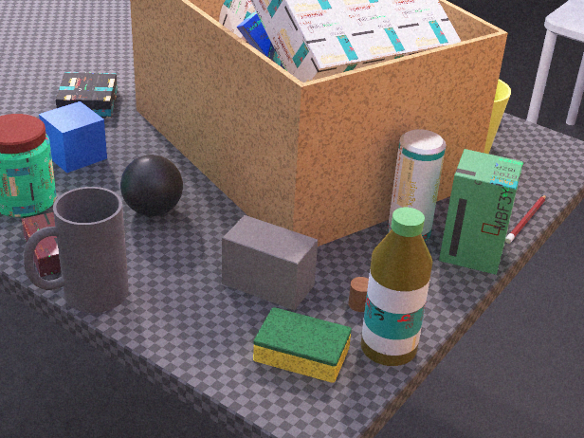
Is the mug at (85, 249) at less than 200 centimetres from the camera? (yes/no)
yes

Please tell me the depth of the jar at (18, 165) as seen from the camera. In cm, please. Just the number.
104.2

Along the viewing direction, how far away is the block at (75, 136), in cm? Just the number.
115.5

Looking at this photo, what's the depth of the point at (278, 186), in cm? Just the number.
102.9

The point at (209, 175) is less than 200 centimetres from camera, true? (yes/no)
yes

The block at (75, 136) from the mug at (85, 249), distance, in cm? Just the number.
28.8

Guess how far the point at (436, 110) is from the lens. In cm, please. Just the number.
106.8

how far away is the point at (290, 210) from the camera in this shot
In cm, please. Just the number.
102.2

